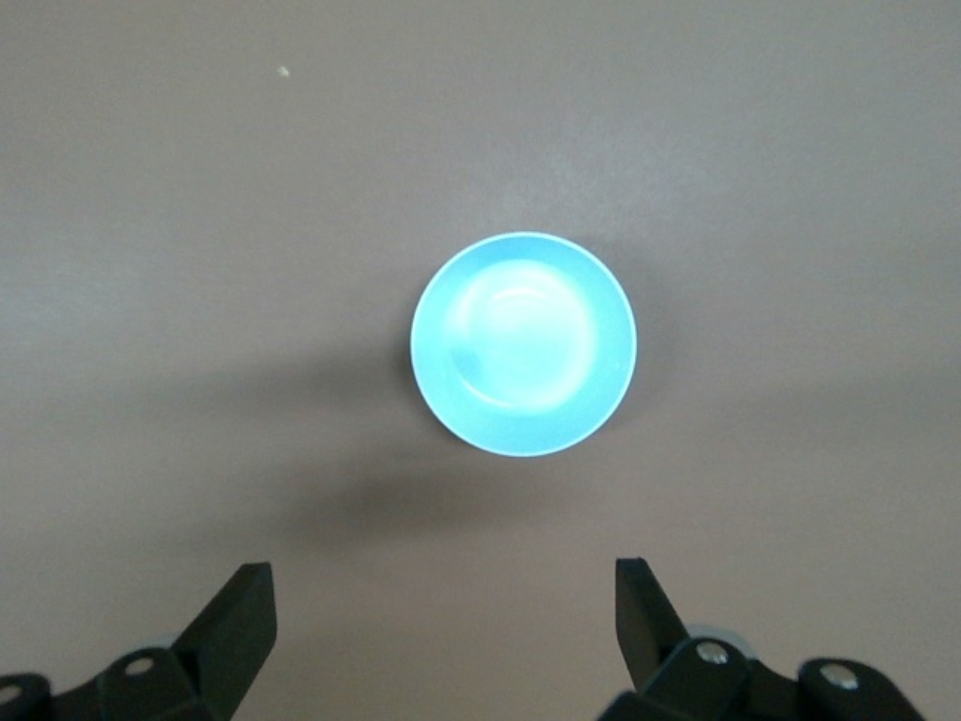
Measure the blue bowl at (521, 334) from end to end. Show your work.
Actual span ≈ 12.9 cm
Endpoints: (412, 344), (635, 344)
Apparent span = 635 − 412 = 223 px
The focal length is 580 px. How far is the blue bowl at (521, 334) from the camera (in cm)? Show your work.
Depth = focal length × actual span / apparent span = 580 × 12.9 / 223 = 33.6 cm
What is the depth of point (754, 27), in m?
0.32
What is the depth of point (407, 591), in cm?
37.5
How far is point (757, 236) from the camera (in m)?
0.34
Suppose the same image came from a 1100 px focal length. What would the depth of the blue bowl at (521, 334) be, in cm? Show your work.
Depth = focal length × actual span / apparent span = 1100 × 12.9 / 223 = 63.6 cm
